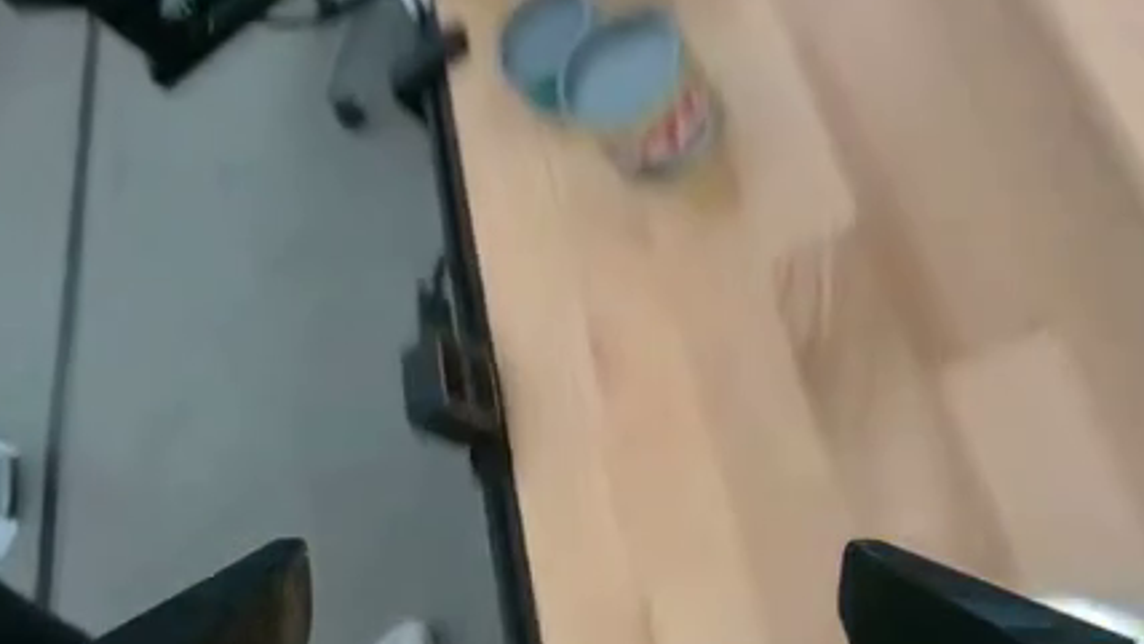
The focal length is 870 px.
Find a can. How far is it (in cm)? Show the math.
Location: (640, 100)
Opposite edges: (599, 28), (677, 172)
Apparent size = sqrt((677 - 599)**2 + (172 - 28)**2) = 164 px
Real size ~ 7.9 cm
Depth = focal length * real size / apparent size = 870 * 7.9 / 164 = 41.9 cm
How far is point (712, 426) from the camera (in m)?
0.390
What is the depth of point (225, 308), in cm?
203.6
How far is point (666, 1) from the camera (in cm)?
47.6
